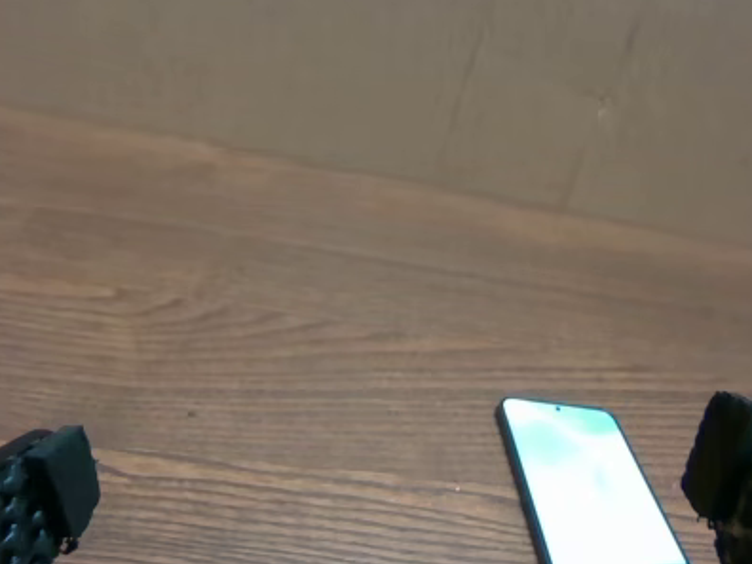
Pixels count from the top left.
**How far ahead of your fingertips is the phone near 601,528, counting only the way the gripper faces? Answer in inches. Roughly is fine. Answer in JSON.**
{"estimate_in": 5}

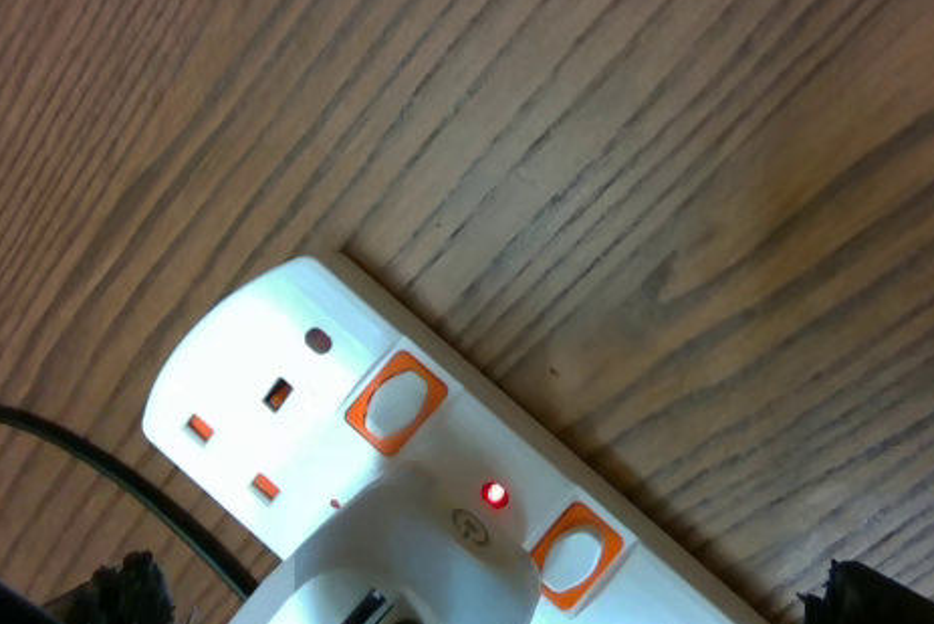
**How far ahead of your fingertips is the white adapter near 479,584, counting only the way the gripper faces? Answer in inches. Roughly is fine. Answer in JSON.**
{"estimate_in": 1}

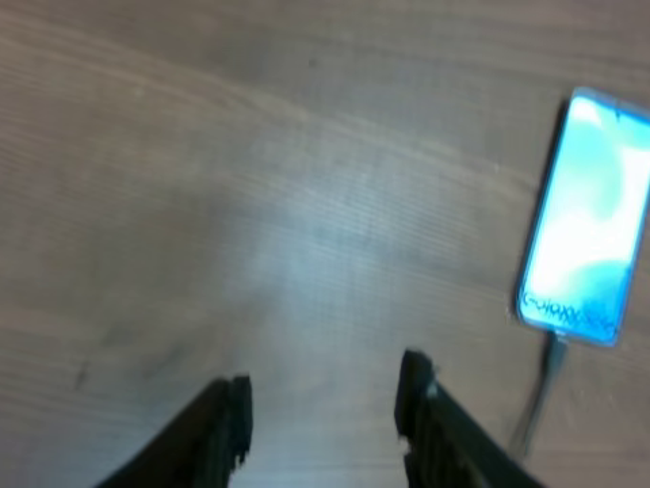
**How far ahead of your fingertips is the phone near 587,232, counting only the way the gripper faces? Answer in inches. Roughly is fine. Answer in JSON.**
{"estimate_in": 8}

